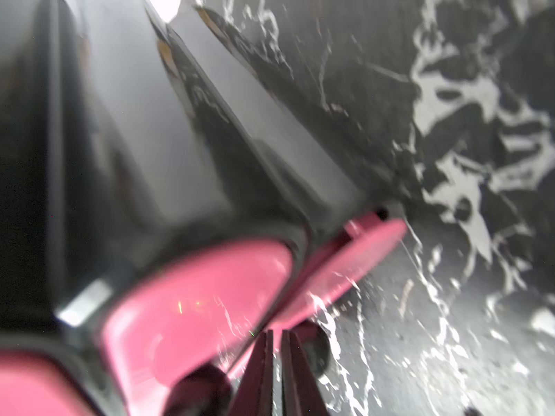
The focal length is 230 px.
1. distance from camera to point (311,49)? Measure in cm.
Somewhere near 14.3 cm.
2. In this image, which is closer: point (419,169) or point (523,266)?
It's point (523,266).
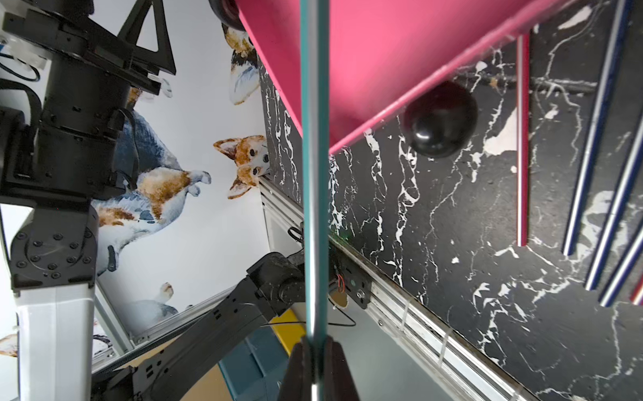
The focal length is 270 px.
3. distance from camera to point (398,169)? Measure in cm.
Somewhere near 32.0 cm.
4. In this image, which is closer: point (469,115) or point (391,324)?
It's point (469,115).
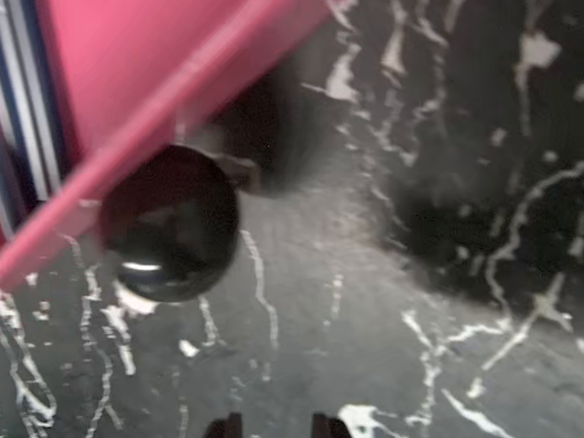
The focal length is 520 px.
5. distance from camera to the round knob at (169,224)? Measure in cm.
Somewhere near 9.9 cm.
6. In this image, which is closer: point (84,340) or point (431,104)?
It's point (431,104).
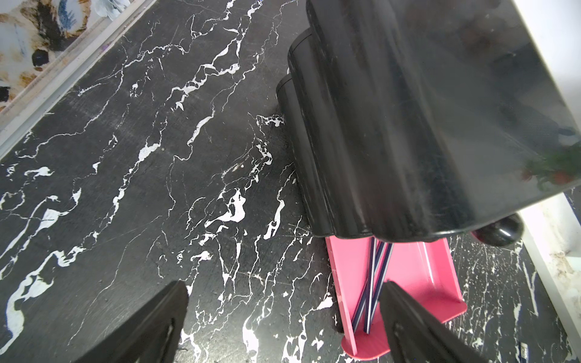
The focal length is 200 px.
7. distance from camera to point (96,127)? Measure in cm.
Somewhere near 23.7 cm.
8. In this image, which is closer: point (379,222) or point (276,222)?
It's point (379,222).
